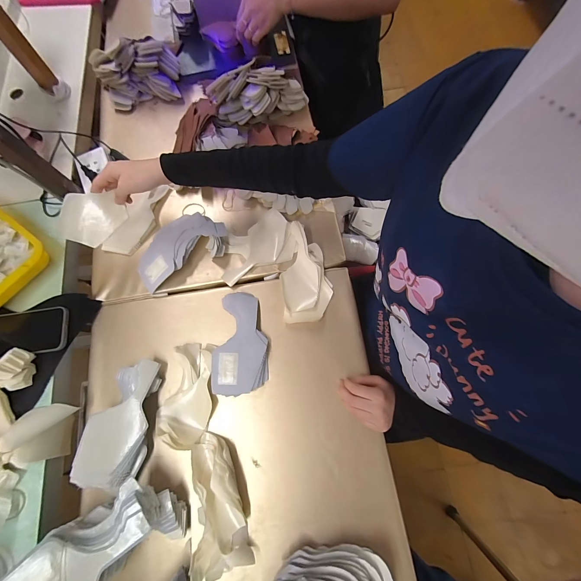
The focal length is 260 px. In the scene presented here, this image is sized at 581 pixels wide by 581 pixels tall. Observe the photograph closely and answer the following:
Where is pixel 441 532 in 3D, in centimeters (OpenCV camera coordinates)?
(53.9, 86.3, 94.4)

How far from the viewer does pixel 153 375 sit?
0.466 m

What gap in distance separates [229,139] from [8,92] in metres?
0.586

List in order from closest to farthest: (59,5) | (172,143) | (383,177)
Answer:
1. (383,177)
2. (172,143)
3. (59,5)

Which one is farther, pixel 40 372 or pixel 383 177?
pixel 40 372

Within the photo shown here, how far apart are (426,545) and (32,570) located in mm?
1129

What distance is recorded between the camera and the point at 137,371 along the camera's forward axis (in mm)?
464

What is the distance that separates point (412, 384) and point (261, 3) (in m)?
0.764

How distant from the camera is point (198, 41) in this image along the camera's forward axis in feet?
2.276

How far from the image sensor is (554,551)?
0.908 meters

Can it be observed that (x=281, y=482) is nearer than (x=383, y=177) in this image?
No

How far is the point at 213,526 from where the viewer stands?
1.322 ft

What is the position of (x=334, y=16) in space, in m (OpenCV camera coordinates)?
(0.093, -0.577, 0.558)

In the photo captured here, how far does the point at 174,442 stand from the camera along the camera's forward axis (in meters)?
0.434

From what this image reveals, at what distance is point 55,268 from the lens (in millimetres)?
536

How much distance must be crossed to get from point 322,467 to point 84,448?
38.6cm

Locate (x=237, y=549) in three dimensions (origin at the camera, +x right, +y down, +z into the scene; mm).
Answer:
(-79, 388, 397)

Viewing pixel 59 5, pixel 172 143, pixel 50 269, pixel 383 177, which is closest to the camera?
pixel 383 177

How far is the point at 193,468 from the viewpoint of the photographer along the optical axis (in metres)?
0.427

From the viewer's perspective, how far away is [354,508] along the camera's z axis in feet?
1.361

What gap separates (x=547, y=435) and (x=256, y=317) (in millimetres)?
407

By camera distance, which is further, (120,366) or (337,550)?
(120,366)

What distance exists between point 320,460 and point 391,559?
169mm
